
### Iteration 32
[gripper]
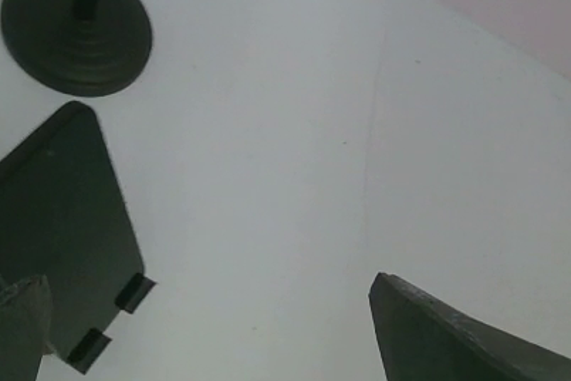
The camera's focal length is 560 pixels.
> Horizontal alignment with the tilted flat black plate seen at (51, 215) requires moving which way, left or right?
left

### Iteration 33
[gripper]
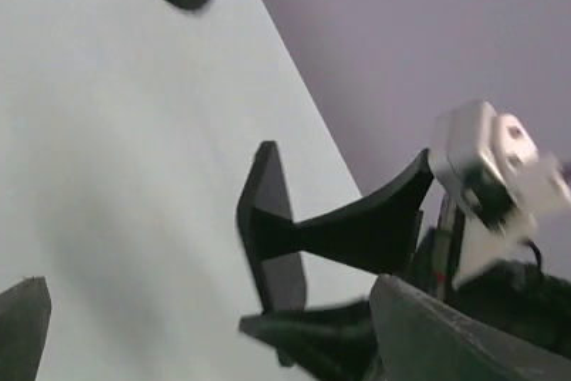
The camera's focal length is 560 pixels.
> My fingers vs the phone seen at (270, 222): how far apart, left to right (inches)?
right by 1.5 inches
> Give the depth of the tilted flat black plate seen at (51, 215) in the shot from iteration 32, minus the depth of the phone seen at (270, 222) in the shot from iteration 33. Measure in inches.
-4.5 inches

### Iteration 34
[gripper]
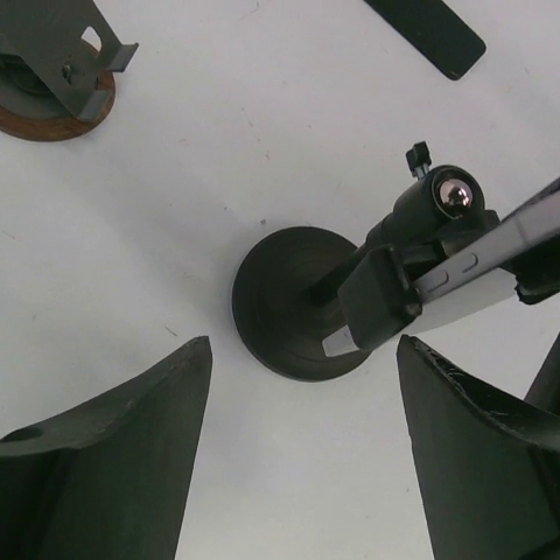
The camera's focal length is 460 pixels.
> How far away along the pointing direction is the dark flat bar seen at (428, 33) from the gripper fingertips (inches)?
15.9 inches
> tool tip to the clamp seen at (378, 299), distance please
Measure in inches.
1.1 inches
